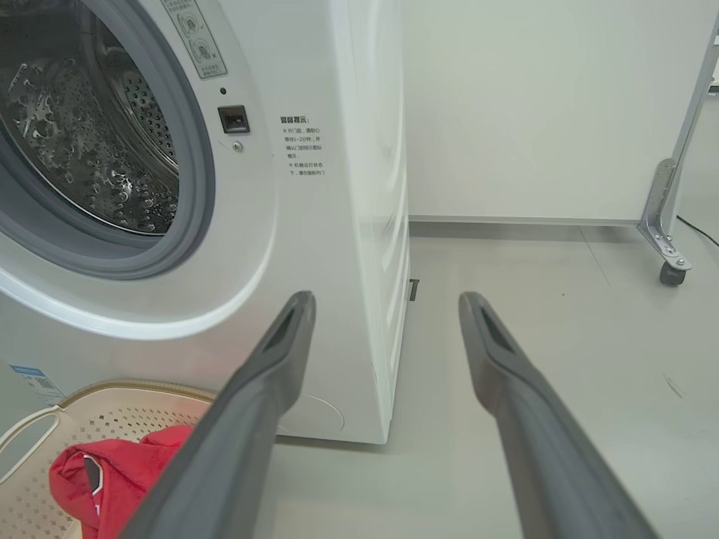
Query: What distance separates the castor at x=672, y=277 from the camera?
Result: Approx. 28.9 in
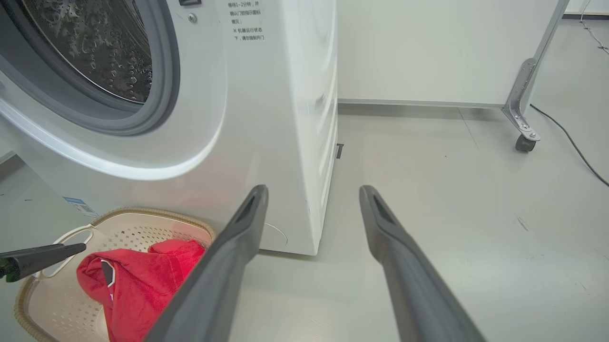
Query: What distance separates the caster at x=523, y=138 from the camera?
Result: Approx. 25.7 in
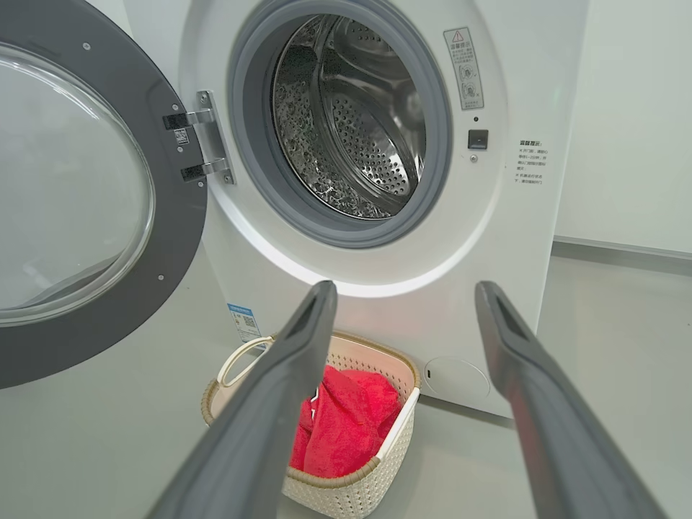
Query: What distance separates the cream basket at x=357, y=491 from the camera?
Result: Approx. 15.7 in
